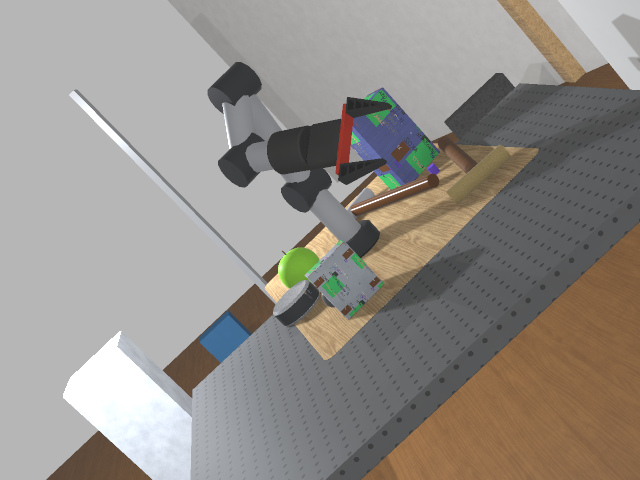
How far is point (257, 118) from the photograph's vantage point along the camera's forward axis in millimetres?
1544

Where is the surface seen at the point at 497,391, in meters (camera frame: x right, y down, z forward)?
(0.519, 0.443, 2.766)

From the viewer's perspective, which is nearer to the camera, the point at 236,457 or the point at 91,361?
the point at 236,457

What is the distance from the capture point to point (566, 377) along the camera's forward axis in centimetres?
255.0

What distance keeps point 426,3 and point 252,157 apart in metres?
3.58

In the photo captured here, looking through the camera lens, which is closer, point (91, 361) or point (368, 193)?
point (368, 193)

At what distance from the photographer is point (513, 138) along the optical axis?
1.52 m

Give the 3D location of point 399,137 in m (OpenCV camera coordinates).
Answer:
(0.148, -0.191, 1.761)

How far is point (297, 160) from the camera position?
141.7cm

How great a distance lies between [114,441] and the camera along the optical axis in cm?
281.2

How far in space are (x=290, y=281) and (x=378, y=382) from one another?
21.93 inches

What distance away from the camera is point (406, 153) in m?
1.76

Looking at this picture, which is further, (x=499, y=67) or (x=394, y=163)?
(x=499, y=67)

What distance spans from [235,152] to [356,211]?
1.373 ft

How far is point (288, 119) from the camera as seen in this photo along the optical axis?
6.54 meters

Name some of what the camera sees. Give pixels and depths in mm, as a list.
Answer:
- can [296, 303]: 1602 mm

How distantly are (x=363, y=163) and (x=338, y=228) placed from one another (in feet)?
0.97

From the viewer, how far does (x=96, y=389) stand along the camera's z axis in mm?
2777
